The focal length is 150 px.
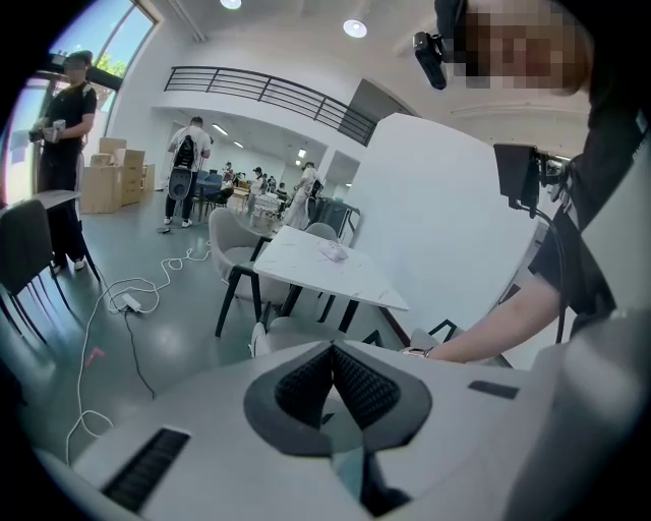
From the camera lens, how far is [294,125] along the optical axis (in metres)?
3.027

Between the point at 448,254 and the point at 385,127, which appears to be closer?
the point at 448,254

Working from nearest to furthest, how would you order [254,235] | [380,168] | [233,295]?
[233,295]
[254,235]
[380,168]

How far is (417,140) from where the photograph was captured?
1.905m

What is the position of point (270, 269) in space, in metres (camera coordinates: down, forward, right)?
(0.021, 0.520, -0.204)

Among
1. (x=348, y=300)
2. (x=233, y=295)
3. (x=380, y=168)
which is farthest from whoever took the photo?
(x=380, y=168)

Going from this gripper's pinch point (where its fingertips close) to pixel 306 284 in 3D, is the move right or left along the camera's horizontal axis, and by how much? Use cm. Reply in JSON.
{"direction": "left", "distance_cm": 8.4}

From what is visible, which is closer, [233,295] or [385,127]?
[233,295]

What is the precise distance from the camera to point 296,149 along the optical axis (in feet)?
14.115

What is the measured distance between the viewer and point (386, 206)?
7.958ft

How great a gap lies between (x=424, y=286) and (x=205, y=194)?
143.30 inches

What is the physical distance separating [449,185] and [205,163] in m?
7.057

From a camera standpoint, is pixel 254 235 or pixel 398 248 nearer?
pixel 254 235

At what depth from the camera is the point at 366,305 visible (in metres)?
2.060

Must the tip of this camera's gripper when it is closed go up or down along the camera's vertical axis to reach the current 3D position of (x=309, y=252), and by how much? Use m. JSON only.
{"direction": "up", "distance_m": 0.109}

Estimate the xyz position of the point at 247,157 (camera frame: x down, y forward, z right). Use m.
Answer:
(-3.824, 4.516, -2.894)

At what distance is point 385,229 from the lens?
234.6 cm

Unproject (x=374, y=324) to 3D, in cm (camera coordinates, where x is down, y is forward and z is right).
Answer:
(73.2, 173.6, 56.0)

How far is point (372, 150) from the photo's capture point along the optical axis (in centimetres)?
321.1

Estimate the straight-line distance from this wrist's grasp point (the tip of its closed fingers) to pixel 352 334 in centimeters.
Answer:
151.5

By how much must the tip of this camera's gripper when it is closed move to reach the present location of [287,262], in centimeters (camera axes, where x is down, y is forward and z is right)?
(-5.8, 50.8, -17.5)

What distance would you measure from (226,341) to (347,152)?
4589 mm

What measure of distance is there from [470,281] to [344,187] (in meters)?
5.339

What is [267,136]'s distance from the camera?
376.6cm

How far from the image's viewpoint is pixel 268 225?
369.3cm

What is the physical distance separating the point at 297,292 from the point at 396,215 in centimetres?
204.2

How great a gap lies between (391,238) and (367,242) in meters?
0.565
